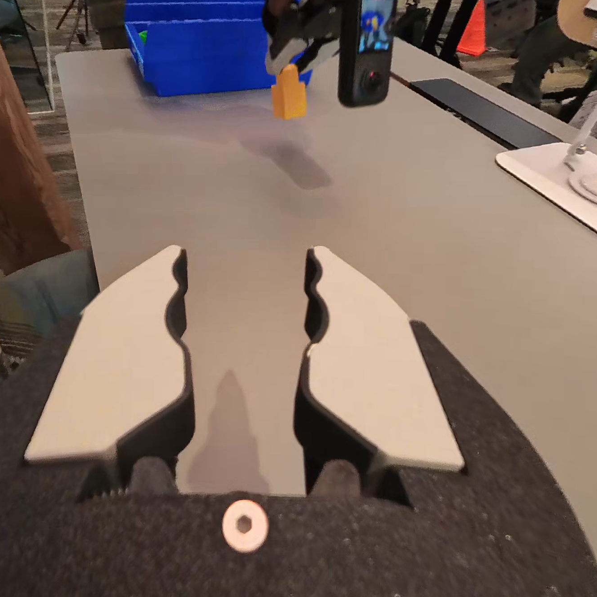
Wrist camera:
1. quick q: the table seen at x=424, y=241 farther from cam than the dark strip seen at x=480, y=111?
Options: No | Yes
No
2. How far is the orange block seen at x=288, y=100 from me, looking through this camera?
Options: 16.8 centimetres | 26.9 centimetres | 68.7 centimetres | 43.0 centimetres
43.0 centimetres
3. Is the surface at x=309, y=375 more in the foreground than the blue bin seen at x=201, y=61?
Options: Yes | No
Yes
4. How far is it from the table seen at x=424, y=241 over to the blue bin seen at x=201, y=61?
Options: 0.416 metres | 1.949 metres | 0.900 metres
0.416 metres
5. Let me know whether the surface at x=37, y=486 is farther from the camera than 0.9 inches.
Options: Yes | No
Yes
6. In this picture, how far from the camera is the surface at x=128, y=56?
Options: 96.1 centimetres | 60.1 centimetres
60.1 centimetres
